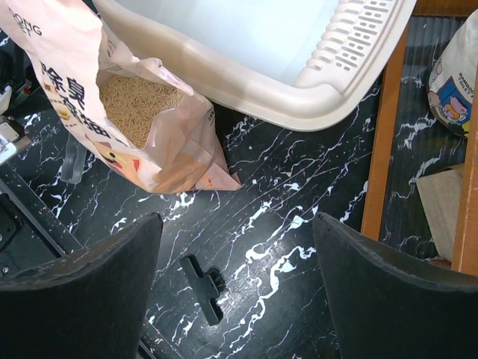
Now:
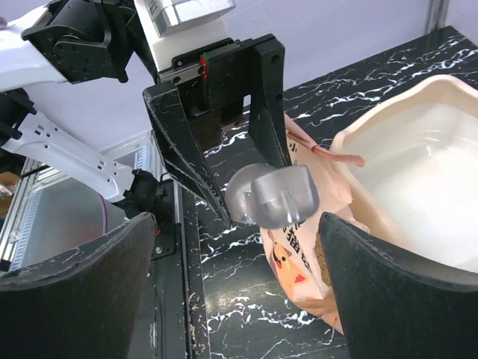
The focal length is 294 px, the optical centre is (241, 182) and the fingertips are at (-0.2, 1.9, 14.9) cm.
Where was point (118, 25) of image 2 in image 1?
out of view
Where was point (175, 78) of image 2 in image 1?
out of view
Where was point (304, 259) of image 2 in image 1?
[117, 139]
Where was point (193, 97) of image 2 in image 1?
out of view
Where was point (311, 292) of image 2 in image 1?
[150, 169]
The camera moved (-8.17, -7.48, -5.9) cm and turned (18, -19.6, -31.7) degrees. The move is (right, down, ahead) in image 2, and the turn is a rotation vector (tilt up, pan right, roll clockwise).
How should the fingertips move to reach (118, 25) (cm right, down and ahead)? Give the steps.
Match in image 1: out of view, so can't triangulate
Depth ≈ 25.7 cm
Right of the camera ≈ -11.0 cm
Down from the camera ≈ -13.9 cm
From the fingertips = (right, down, depth) - fingertips = (-11.0, -13.9, 25.7) - (-0.2, 1.9, 14.9) = (-10.8, -15.8, 10.8) cm
Is that point where the fingertips would close? no
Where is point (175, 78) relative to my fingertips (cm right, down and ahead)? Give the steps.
Match in image 1: out of view, so can't triangulate
Depth ≈ 20.4 cm
Right of the camera = (x - centre x) · depth / focal length = (175 - 241) · 20.4 / 294 = -4.6 cm
Down from the camera = (y - centre y) · depth / focal length = (78 - 182) · 20.4 / 294 = -7.2 cm
From the fingertips = (right, down, depth) - fingertips = (-4.6, -7.2, 20.4) - (-0.2, 1.9, 14.9) = (-4.4, -9.1, 5.5) cm
Is that point where the fingertips would close? no
